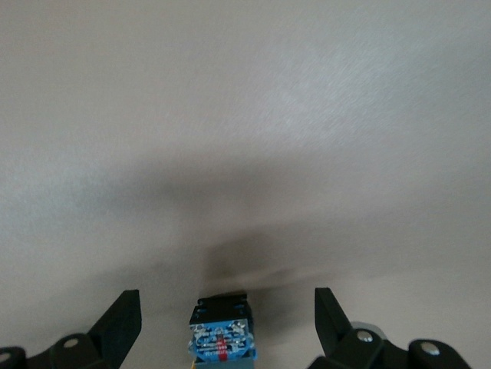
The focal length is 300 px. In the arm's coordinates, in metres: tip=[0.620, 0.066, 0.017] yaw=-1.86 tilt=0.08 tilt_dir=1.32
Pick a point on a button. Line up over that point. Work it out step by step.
Button: at (223, 335)
Where the gripper would land: (232, 276)
Error right in the image ≈ -0.002 m
Error up in the image ≈ -0.021 m
Image right, in the arm's axes = (cos(yaw), sin(yaw)) = (cos(-1.86), sin(-1.86)) = (-0.285, -0.958)
Image up, in the arm's axes = (-sin(yaw), cos(yaw)) = (0.958, -0.285)
Move = error right * image right + error up * image up = -0.002 * (-0.285, -0.958) + (-0.021) * (0.958, -0.285) = (-0.020, 0.008) m
New position = tip + move = (0.620, 0.066) + (-0.020, 0.008) = (0.600, 0.074) m
Length of the move = sqrt((-0.020)^2 + 0.008^2) = 0.022 m
Lined up to begin with (within 0.02 m)? 0.022 >= 0.02, so no
